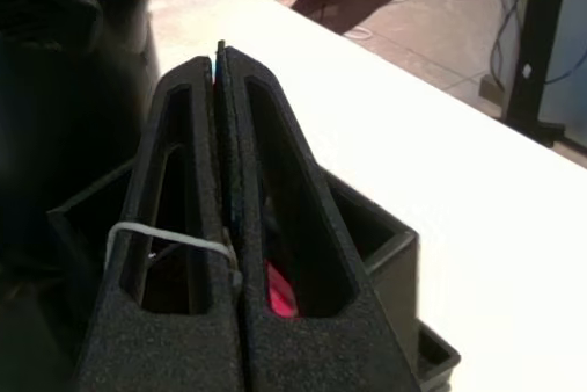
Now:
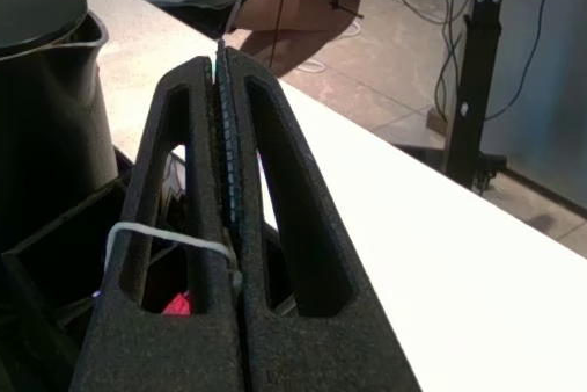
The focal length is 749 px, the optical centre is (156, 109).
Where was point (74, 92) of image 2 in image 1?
[125, 37]
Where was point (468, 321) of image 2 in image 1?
[557, 290]
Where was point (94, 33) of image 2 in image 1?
out of view
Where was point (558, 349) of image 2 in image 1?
out of view
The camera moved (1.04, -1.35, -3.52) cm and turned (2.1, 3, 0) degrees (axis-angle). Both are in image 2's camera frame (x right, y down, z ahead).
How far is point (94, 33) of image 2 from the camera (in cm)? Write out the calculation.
In image 1: out of view, so can't triangulate
Depth ≈ 44.6 cm
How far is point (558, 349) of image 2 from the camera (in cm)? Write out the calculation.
In image 1: out of view, so can't triangulate
Depth ≈ 42.5 cm
